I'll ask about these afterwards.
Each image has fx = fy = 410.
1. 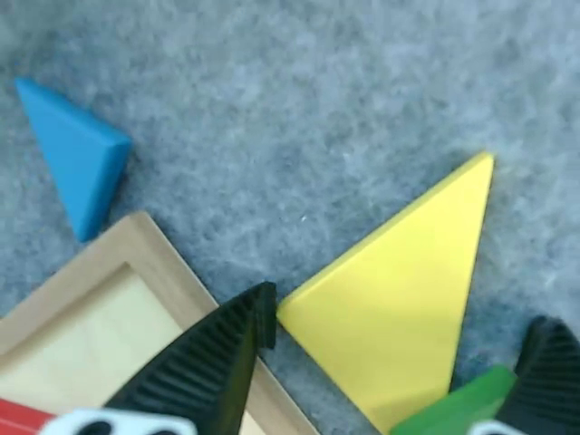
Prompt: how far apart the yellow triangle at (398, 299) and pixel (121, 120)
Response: ~9.1 centimeters

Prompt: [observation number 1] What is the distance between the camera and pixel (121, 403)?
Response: ~7.6 centimeters

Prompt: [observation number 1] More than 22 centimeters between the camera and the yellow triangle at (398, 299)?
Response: No

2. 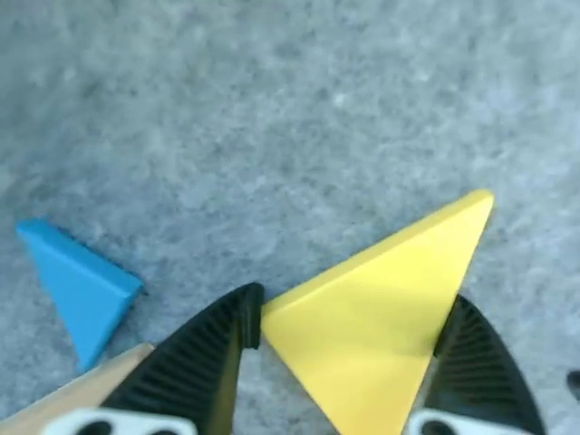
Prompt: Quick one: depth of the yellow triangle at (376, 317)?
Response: ~10.8 centimeters

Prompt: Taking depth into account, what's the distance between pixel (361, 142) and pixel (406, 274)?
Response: ~3.5 centimeters

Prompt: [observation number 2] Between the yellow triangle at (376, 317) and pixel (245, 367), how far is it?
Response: ~4.7 centimeters

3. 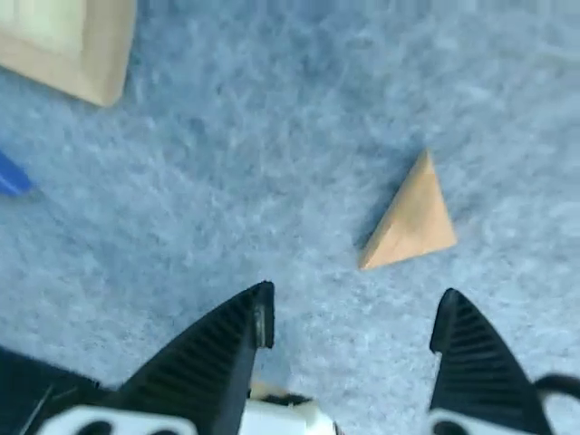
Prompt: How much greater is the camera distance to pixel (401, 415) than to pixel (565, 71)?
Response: ~9.5 centimeters

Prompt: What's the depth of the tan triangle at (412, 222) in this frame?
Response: ~13.2 centimeters

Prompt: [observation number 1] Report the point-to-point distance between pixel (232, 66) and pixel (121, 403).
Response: ~8.1 centimeters

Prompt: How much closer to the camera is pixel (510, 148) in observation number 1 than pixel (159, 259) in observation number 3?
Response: 6.0 centimeters

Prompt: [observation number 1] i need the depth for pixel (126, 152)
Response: ~11.4 centimeters

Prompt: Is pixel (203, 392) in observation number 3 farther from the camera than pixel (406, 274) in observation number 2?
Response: No

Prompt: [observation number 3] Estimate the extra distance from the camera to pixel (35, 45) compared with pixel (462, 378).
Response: ~2.2 centimeters

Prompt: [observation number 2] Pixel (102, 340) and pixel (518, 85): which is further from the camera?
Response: Pixel (102, 340)

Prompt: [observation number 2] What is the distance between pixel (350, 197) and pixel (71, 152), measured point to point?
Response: ~7.4 centimeters

